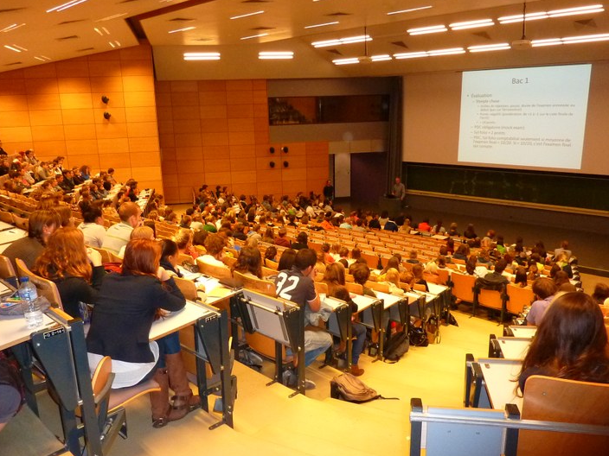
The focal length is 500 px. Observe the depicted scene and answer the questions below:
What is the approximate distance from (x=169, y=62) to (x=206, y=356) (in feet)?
50.3

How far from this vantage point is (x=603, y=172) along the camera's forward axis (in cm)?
1482

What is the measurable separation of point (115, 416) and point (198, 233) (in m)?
4.68

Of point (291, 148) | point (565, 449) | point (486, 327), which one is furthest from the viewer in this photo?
point (291, 148)

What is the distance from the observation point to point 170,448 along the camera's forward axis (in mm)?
3192

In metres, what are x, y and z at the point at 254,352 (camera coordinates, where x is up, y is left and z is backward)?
(-1.24, 0.49, -4.90)

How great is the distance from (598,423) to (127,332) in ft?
7.99

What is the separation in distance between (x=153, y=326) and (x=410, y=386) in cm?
314

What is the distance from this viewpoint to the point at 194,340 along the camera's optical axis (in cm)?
357

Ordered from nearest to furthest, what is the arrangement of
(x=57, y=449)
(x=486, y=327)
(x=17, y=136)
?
(x=57, y=449) → (x=486, y=327) → (x=17, y=136)

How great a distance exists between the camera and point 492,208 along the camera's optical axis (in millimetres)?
17892

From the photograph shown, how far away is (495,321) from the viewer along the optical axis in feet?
28.4

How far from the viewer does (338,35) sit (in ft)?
48.1

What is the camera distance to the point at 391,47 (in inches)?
612

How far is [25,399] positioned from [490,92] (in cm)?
1651

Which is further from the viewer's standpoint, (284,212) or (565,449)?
(284,212)

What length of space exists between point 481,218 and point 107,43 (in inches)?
533

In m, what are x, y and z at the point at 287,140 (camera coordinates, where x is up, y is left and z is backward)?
(3.47, 0.68, -19.81)

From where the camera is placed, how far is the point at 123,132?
1632 cm

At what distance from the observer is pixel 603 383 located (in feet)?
7.25

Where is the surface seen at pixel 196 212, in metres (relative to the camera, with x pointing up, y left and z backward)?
(0.39, 2.78, -12.80)

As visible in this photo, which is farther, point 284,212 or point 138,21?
point 284,212

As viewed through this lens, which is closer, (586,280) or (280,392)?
(280,392)
